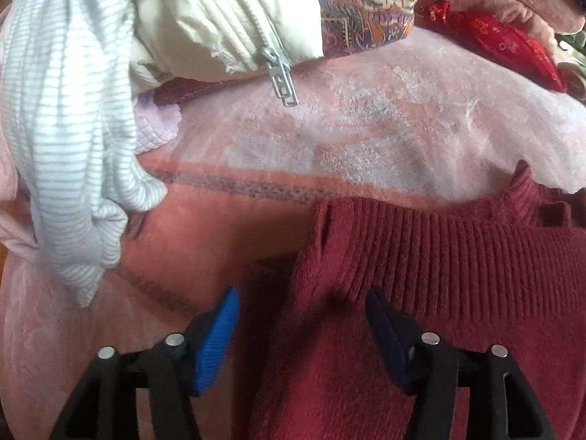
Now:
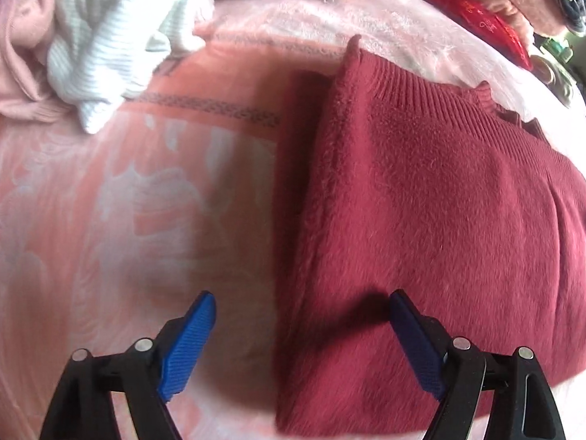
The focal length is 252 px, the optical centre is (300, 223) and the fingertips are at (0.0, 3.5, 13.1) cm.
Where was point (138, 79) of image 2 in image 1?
[106, 254]
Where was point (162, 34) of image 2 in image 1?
[110, 200]
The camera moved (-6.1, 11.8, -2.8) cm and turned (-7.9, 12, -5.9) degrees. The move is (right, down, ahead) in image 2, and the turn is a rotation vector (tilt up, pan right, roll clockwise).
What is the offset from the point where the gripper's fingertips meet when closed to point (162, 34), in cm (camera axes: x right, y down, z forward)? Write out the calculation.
Match in image 1: (110, 200)
Lens distortion: large, but it has little effect on this depth
Without the rotation = (110, 200) rotated by (7.9, -12, 5.9) degrees = (8, 127)
Shift in x = 8 - 162 = -154 px
Pixels from centre = 8 - 300 = -292 px
Depth = (focal length · move right - pixels from centre · move ahead) / shift = (252 · (-6.1) - (-292) · (-2.8)) / (-154) = (-1537.2 - 817.6) / (-154) = -2354.8 / (-154) = 15.3 cm
Right of the camera ≈ -12.5 cm
Down from the camera ≈ -17.1 cm
Offset = (right, down, depth) - fingertips = (-12.5, -17.1, 15.3) - (0.0, 3.5, 13.1) = (-12.5, -20.6, 2.2) cm
If I closed now, would that point be between the fingertips? no
